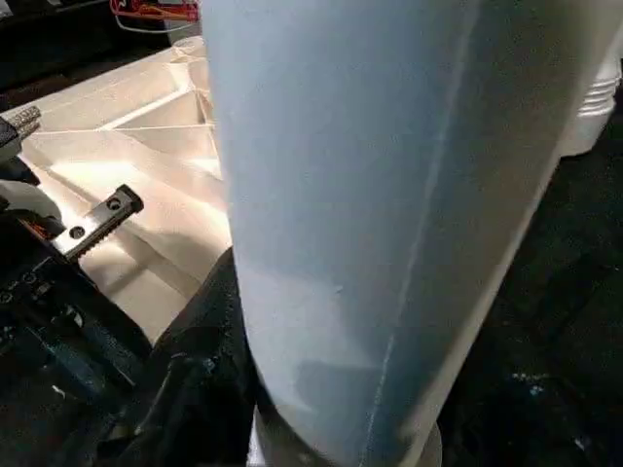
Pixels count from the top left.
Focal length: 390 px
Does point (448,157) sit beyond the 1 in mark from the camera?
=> Yep.
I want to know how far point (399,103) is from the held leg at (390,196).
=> 0.4 in.
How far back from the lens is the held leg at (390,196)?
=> 1.8 in.
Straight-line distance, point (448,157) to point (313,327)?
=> 1.2 in.
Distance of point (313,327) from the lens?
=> 2.3 in.
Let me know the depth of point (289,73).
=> 1.6 in.
